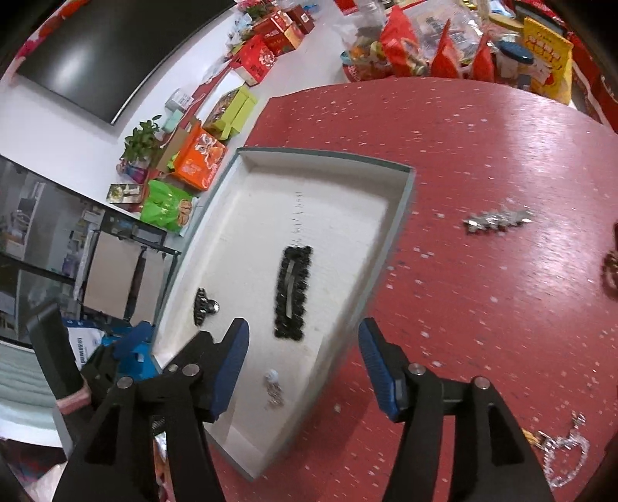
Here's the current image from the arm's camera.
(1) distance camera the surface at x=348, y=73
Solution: About 54.7 cm.
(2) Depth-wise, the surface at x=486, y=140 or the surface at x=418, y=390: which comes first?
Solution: The surface at x=418, y=390.
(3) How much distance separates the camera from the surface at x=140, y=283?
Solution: About 106.2 cm.
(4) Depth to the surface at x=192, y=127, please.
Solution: About 111.8 cm.
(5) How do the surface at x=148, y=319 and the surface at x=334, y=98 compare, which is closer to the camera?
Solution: The surface at x=334, y=98.
